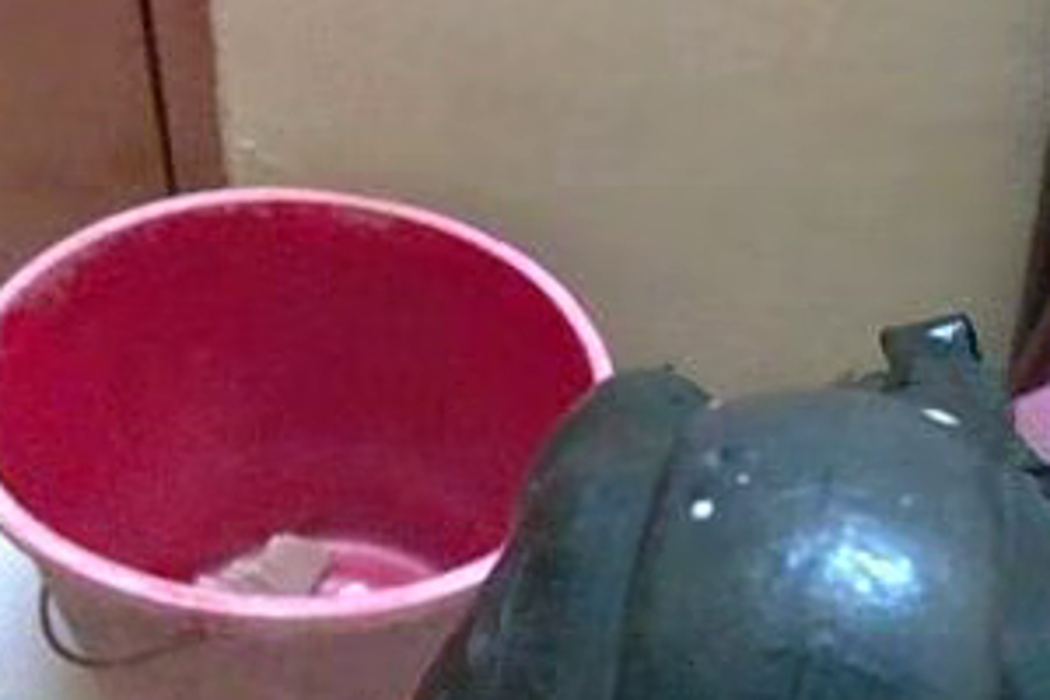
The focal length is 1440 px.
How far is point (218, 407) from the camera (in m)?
0.807
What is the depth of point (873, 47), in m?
0.708
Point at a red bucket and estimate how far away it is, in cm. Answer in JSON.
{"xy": [278, 491], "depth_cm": 85.5}
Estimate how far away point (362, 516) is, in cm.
86.8
